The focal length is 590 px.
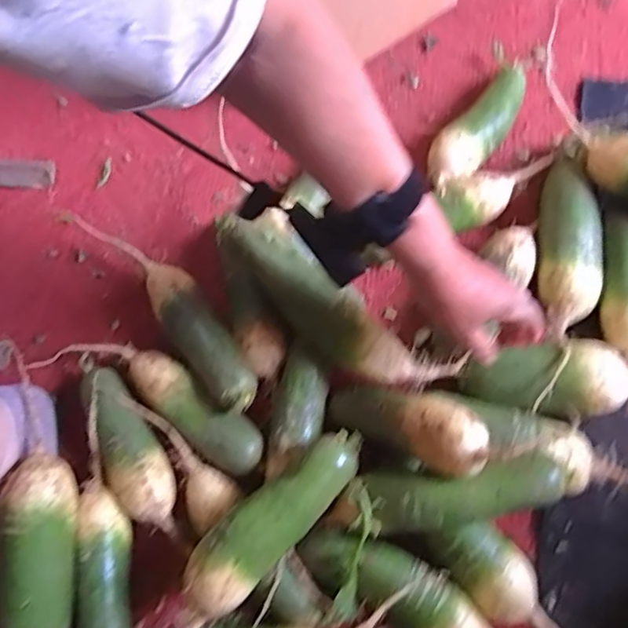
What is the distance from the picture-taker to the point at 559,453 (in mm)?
514

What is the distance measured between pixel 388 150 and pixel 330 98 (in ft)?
0.18

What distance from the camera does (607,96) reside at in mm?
701

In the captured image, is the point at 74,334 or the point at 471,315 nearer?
the point at 471,315

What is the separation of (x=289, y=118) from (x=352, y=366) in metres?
0.25

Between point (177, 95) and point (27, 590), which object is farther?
point (27, 590)

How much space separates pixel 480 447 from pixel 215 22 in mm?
351

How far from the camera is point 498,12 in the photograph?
2.493 ft

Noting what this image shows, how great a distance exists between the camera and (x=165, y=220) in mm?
691

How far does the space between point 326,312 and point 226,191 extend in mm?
229

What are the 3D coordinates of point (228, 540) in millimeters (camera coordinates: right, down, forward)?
(-69, 183, 480)

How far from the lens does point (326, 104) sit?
356 mm

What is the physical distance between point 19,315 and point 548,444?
0.57 metres

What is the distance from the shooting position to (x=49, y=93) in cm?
75.4

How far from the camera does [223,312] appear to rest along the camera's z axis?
65.0cm

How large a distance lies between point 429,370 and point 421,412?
0.279ft

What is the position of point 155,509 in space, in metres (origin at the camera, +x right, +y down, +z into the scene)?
(-0.146, 0.181, 0.549)

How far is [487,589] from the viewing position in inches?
19.84

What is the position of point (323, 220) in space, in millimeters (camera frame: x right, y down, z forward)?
(7, -69, 442)

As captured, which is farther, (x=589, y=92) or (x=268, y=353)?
(x=589, y=92)

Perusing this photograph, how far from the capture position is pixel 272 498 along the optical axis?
49.7 centimetres

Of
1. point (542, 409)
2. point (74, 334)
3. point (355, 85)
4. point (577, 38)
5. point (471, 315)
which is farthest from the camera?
point (577, 38)

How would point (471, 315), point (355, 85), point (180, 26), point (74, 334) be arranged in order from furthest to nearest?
point (74, 334) → point (471, 315) → point (355, 85) → point (180, 26)
